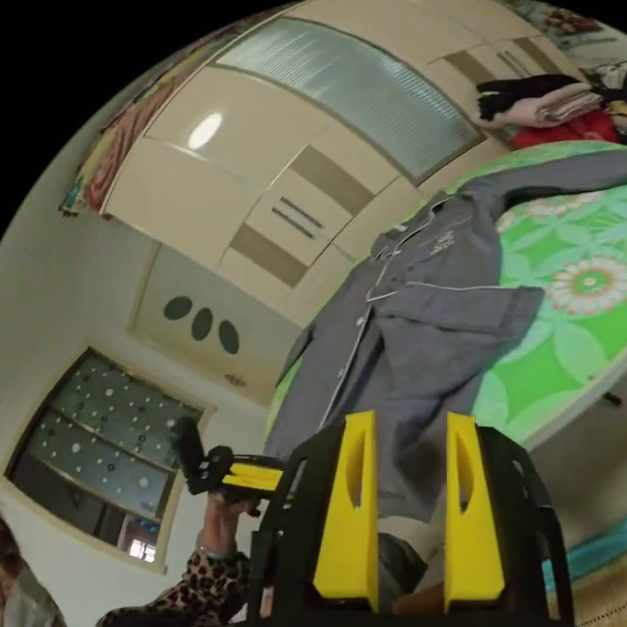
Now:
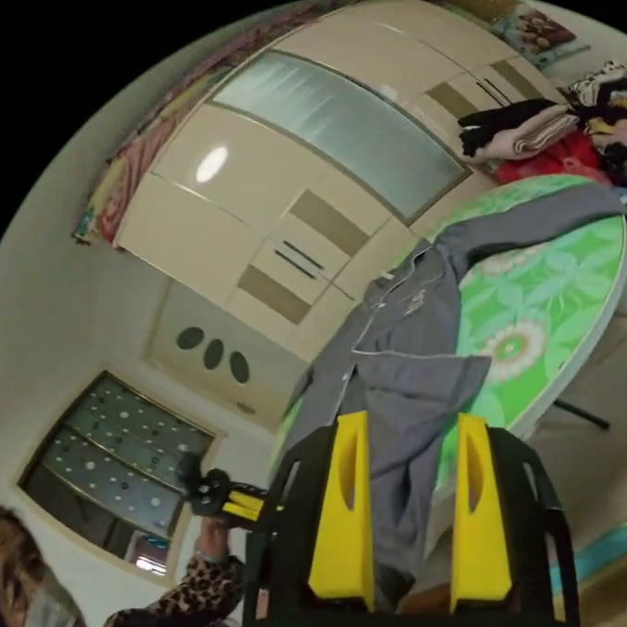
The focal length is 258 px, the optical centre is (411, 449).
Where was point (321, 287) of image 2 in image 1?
[320, 247]
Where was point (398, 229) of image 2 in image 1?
[406, 189]
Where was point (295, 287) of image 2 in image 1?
[291, 247]
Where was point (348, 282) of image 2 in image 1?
[349, 241]
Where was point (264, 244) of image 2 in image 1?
[260, 201]
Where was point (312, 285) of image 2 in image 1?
[310, 244]
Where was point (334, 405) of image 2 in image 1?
[346, 356]
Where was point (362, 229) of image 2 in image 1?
[367, 188]
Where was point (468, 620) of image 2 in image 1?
on the gripper
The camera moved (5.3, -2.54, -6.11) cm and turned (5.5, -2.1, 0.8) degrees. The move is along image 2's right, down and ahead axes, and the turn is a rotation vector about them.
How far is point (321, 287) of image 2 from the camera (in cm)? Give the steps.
In image 1: (320, 247)
Lens distortion: too large to triangulate
Depth ~ 111.3 cm
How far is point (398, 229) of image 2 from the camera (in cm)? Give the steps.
In image 1: (406, 189)
Lens distortion: too large to triangulate
Depth ~ 96.5 cm
